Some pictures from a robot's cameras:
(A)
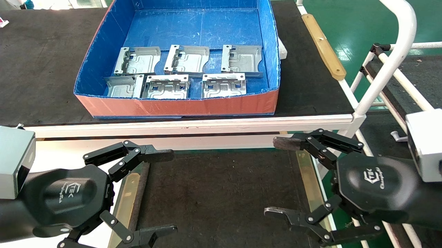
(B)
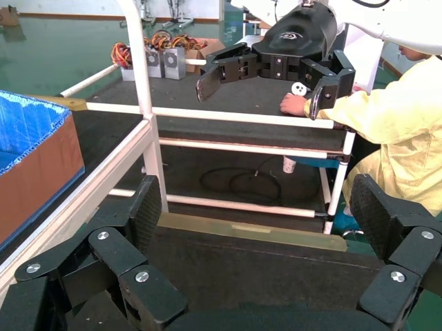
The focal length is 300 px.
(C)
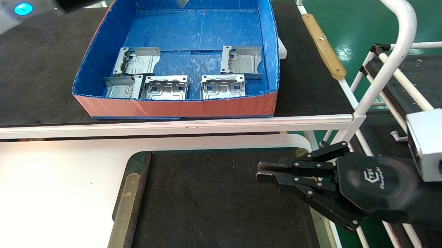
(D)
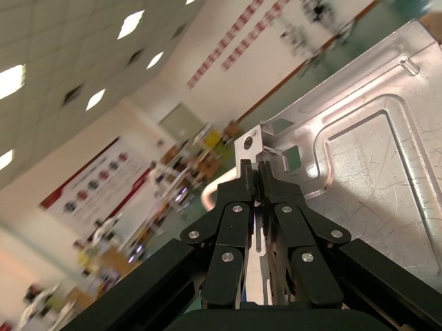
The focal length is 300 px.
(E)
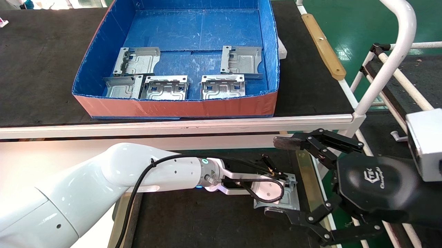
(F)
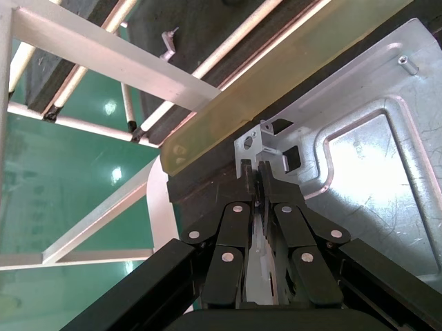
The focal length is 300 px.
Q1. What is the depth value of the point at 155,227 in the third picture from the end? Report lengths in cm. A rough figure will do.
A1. The depth is 644 cm.

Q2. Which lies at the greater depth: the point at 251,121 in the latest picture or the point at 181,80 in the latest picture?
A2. the point at 181,80 in the latest picture

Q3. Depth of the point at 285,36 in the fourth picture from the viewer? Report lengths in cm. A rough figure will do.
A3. Estimated at 778 cm.

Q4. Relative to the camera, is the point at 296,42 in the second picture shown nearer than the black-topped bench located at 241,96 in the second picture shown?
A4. yes

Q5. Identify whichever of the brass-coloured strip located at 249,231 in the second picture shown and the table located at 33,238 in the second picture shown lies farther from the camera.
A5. Probably the brass-coloured strip.

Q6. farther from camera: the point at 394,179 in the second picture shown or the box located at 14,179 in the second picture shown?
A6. Probably the point at 394,179 in the second picture shown.

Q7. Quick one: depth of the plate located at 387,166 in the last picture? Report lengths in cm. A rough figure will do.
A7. About 17 cm from the camera.

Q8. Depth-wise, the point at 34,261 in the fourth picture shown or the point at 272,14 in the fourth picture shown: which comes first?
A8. Pretty sure it's the point at 34,261 in the fourth picture shown.

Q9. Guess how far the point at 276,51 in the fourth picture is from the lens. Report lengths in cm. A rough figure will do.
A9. Roughly 798 cm from the viewpoint.

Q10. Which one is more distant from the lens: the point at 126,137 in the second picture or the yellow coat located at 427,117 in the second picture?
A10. It's the yellow coat located at 427,117 in the second picture.

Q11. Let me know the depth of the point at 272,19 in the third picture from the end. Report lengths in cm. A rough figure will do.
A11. That's 767 cm.

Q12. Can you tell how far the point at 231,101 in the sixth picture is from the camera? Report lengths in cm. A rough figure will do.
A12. About 26 cm from the camera.

